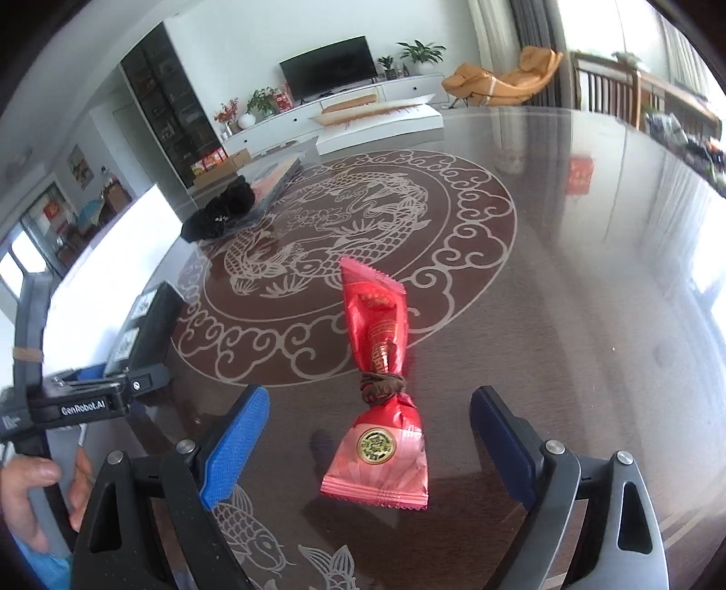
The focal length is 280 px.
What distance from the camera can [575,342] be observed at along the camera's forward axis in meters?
0.117

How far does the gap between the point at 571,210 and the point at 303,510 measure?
279mm

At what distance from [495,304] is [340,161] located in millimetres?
312

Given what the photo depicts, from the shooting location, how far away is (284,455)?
12.6 cm

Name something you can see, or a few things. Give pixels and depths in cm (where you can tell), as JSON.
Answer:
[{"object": "brown band", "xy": [379, 390]}, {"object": "box", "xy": [145, 322], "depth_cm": 18.6}]

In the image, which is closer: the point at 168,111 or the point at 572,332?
the point at 572,332

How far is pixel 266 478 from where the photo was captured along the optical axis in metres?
0.119

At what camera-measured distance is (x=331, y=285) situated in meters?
0.193

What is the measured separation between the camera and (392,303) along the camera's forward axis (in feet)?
0.441

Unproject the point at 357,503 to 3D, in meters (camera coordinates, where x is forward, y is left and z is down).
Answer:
(0.103, 0.004, 0.085)

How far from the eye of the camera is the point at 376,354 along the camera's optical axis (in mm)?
121

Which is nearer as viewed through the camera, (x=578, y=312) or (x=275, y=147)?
(x=578, y=312)

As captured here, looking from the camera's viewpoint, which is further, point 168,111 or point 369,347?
point 168,111

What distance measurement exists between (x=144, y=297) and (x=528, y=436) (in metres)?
0.313

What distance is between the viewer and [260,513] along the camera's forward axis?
10.7cm

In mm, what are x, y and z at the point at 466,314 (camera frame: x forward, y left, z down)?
(149, -55, 1)

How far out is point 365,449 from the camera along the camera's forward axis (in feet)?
0.311

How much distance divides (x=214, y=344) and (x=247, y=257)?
10.0cm
